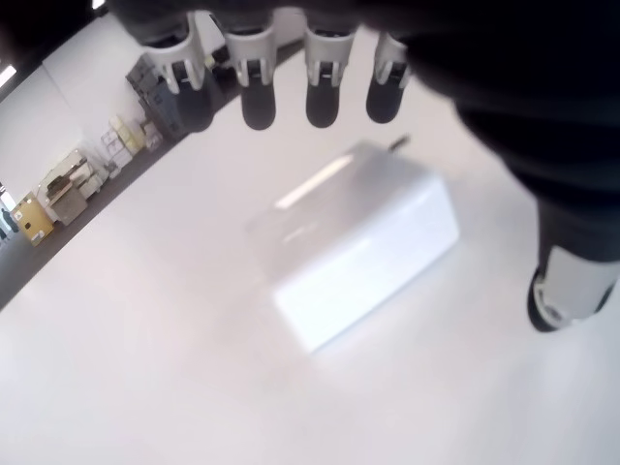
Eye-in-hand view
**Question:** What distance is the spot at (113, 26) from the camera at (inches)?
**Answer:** 171.4

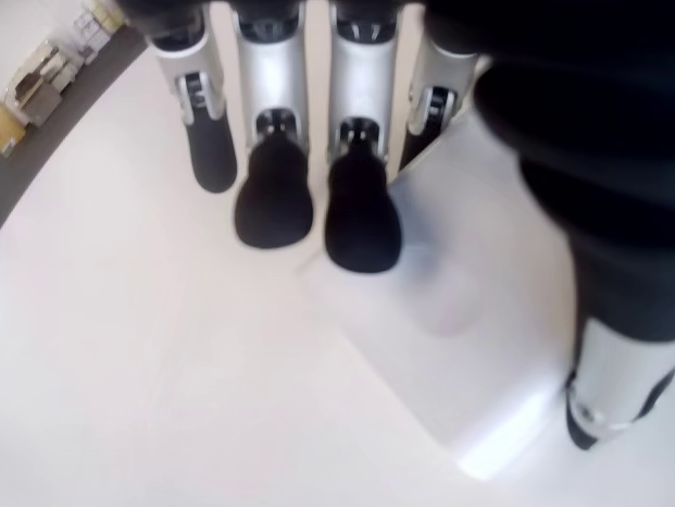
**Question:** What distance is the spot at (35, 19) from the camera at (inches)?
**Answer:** 135.2

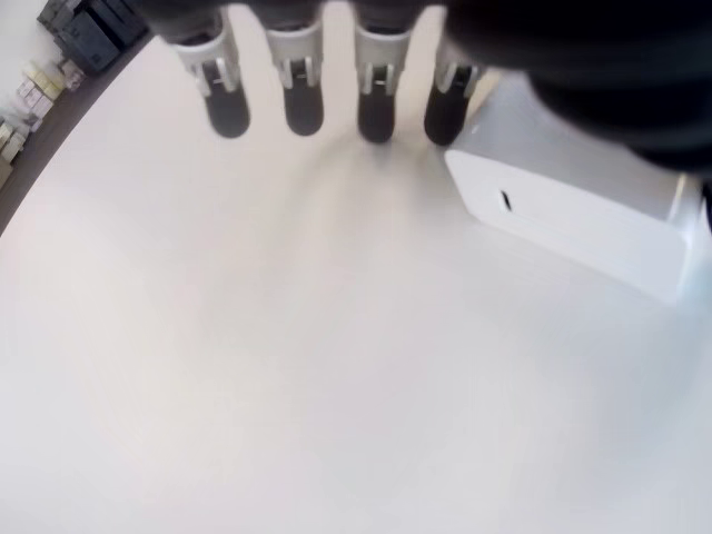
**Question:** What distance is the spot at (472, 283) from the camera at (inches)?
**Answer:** 6.2

